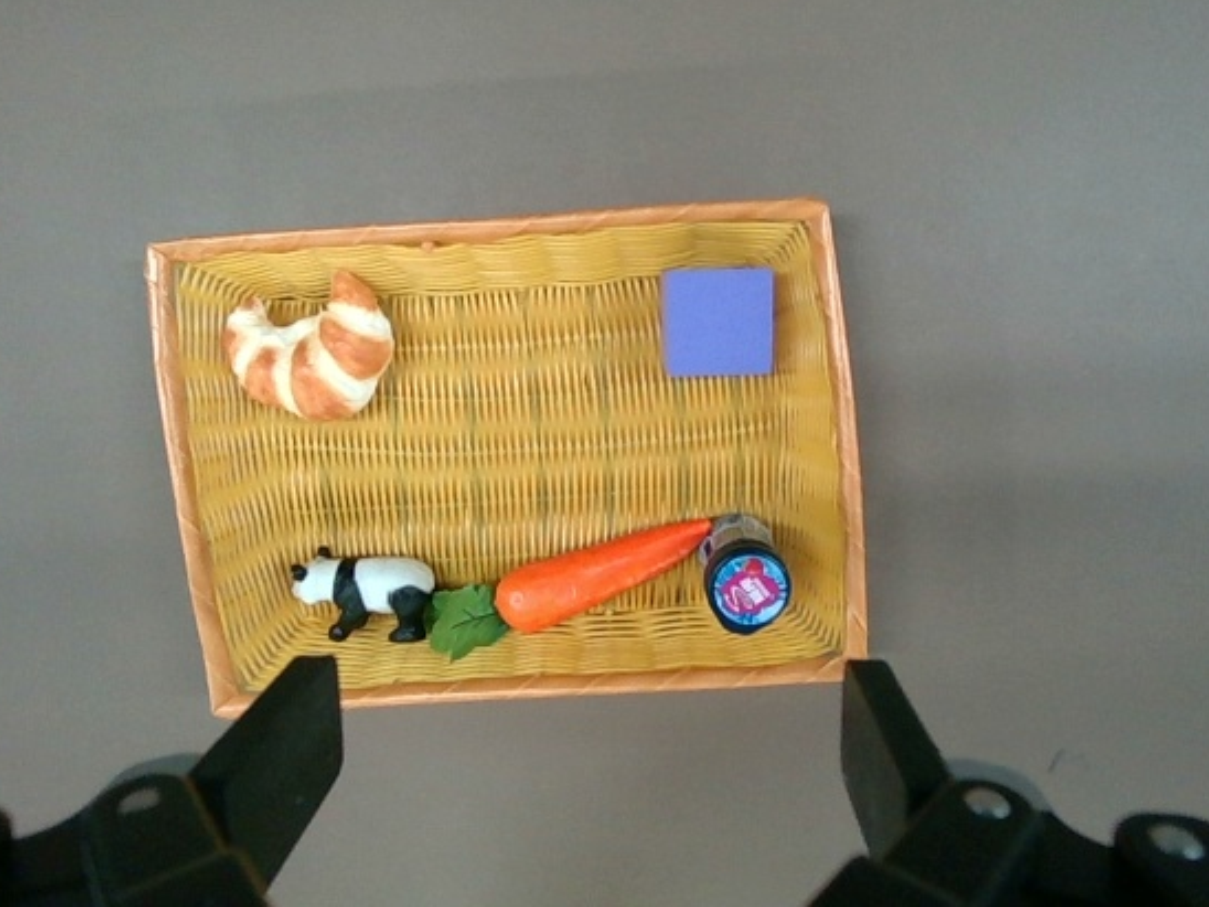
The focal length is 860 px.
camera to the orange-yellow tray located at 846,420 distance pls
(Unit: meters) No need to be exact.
It's about 0.49 meters away.
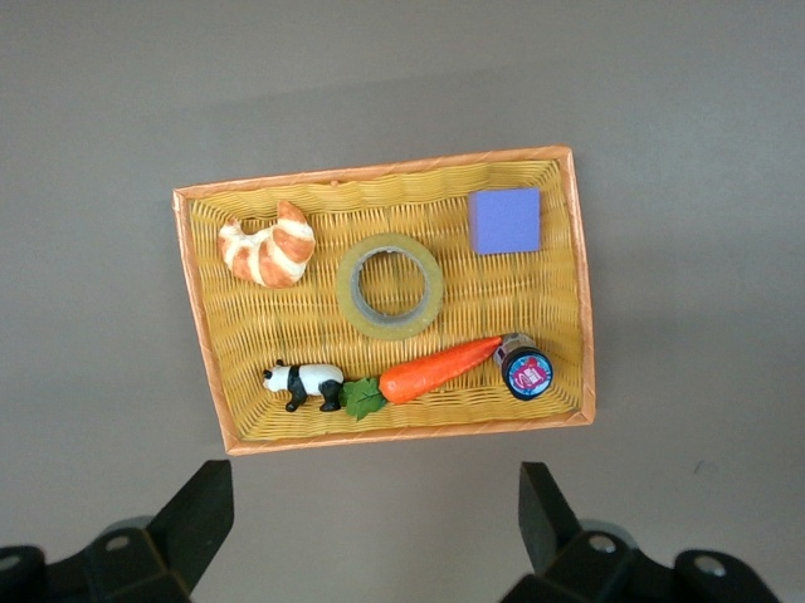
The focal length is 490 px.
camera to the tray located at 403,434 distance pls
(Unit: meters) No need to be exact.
It's about 0.51 meters away.
